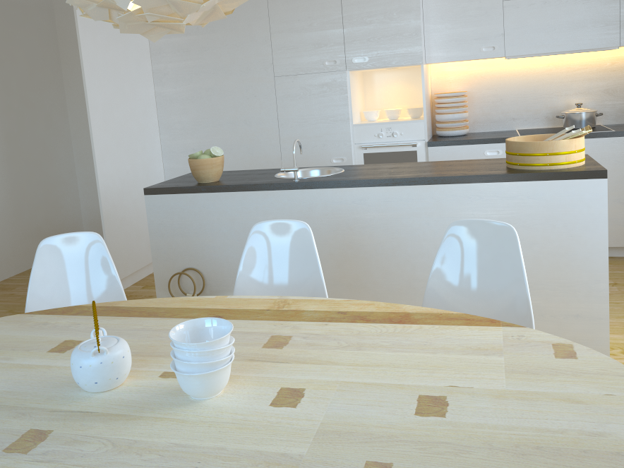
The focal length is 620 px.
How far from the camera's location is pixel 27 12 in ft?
18.7

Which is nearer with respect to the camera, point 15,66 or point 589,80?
point 589,80

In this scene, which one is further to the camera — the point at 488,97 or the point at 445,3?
the point at 488,97

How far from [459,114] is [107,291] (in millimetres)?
3316

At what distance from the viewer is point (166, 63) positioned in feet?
17.1

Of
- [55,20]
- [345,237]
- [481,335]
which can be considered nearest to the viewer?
[481,335]

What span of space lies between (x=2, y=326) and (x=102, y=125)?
277 cm

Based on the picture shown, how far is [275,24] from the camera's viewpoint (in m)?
4.89

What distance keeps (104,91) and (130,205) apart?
92 cm

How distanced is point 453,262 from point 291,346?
0.87 m

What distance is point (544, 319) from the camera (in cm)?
310

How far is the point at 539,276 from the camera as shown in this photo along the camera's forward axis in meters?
3.05

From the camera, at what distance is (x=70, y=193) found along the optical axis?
6.34 m

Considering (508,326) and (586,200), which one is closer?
(508,326)

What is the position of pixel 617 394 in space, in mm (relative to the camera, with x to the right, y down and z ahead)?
(654, 341, 1377)

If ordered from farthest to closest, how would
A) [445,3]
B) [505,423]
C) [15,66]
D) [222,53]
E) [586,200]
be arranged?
[15,66], [222,53], [445,3], [586,200], [505,423]

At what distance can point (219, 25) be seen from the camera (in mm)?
5015

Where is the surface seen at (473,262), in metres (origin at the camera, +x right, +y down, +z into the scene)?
(0.60, 0.11, 2.33)

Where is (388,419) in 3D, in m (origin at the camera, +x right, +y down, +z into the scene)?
(0.16, 0.39, 1.35)

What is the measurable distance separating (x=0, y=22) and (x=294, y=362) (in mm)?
5108

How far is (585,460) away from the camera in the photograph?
45.8 inches

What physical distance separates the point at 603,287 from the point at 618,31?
241 cm

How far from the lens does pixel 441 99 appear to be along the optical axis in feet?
16.4
